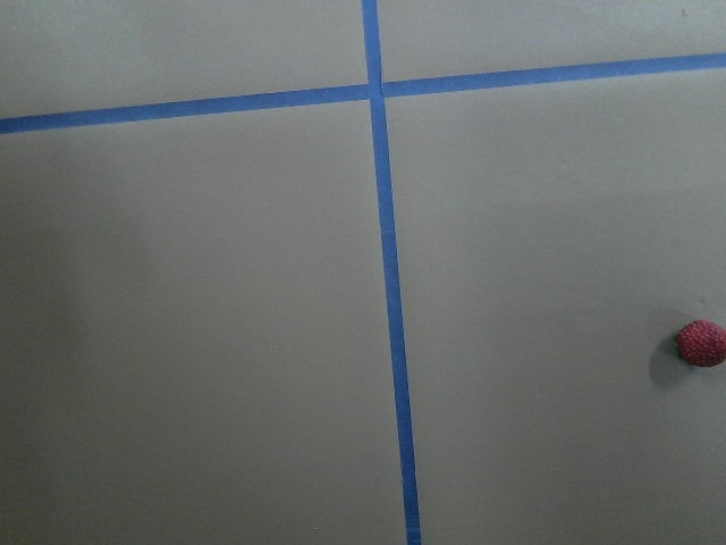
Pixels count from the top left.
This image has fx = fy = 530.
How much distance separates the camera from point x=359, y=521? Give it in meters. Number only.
0.365
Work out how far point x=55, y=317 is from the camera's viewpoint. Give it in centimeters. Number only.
35.9
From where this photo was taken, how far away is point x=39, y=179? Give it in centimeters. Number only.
35.3
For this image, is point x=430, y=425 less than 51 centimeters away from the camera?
yes
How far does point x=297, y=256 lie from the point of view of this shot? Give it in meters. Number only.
0.354
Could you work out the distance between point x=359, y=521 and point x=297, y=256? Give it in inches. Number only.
7.4
